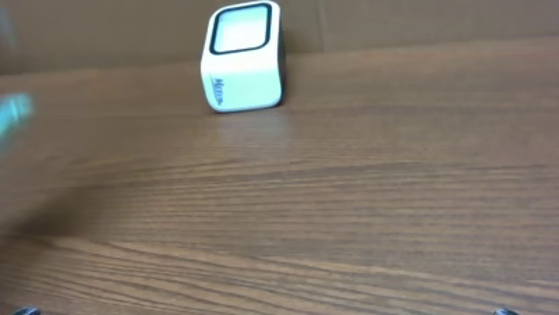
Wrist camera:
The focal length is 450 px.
The nearer to the camera, of the spot at column 85, row 0 and the spot at column 29, row 57, is the spot at column 85, row 0.
The nearer to the camera, of the spot at column 544, row 151 and the spot at column 449, row 89, is the spot at column 544, row 151.
The nearer to the camera, of the spot at column 85, row 301 and the spot at column 301, row 195, is the spot at column 85, row 301.
The estimated depth of the spot at column 110, row 9 from the camera is 70.4 cm.
The estimated distance from the spot at column 110, row 9 to the spot at column 85, row 0 is 4.5 cm.
